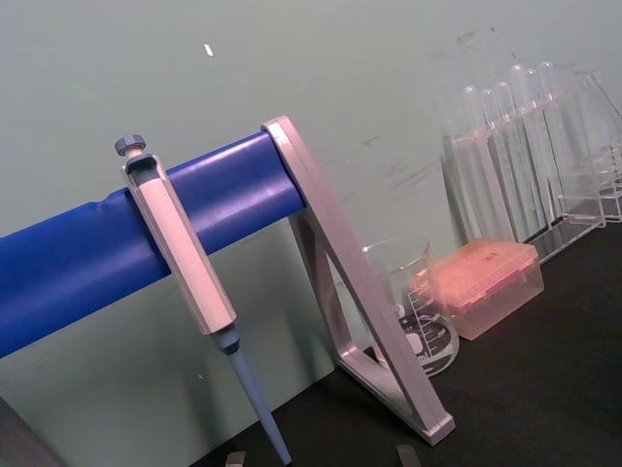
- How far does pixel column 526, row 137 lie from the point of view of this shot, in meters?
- Its depth is about 0.463 m.
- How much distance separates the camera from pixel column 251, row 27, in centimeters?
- The depth is 34.1 cm.
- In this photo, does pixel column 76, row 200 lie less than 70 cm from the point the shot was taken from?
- yes
